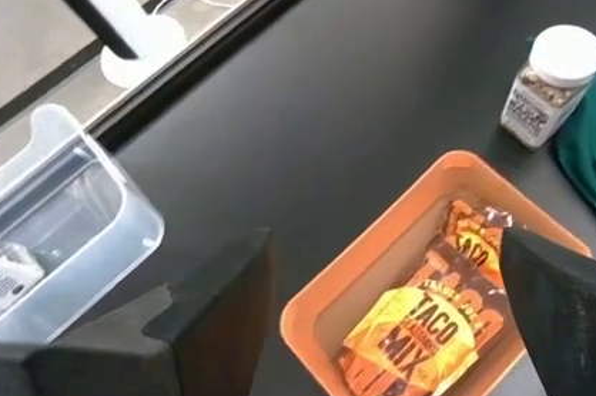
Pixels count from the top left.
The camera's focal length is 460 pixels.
**Is the white-capped jar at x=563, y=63 lost if only the left half of the frame is kept?**
yes

**Which border of the frame, right or left, lies nearest the white-capped jar?**
right

